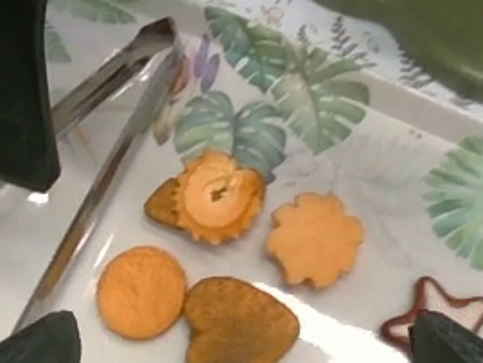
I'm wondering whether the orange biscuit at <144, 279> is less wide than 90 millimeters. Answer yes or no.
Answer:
Yes.
